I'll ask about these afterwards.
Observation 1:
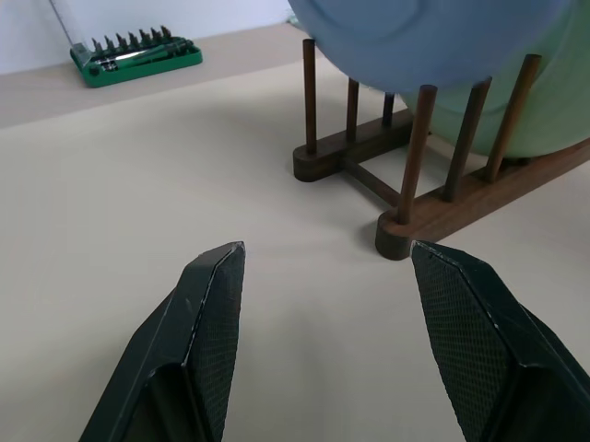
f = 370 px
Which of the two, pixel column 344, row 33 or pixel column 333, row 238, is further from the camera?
pixel column 333, row 238
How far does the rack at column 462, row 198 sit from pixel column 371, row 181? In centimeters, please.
6.1
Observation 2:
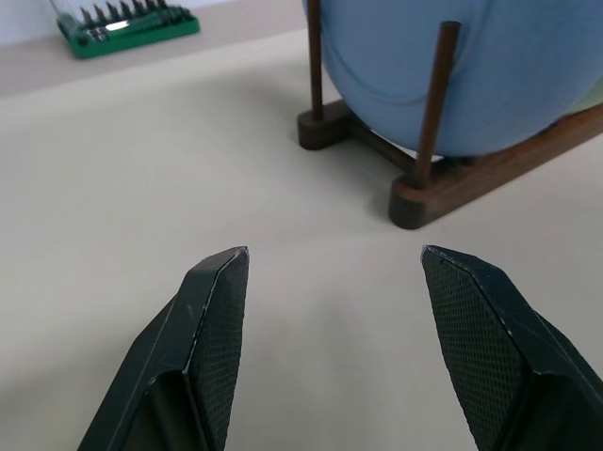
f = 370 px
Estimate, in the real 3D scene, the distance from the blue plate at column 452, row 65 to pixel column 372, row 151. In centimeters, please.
10.5
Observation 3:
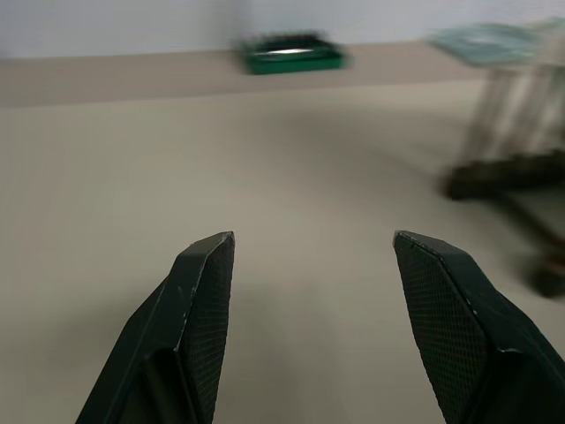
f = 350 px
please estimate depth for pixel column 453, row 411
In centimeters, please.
6.9
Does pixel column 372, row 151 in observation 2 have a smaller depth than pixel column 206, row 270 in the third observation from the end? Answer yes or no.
no
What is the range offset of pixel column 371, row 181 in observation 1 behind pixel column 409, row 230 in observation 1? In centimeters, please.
4.7
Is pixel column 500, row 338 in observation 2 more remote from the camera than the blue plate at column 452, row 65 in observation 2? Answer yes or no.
no
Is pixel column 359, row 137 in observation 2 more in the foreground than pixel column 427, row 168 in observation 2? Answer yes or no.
no
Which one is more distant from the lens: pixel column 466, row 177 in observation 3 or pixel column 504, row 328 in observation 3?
pixel column 466, row 177 in observation 3
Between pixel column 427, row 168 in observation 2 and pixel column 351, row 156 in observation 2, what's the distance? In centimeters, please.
7.2
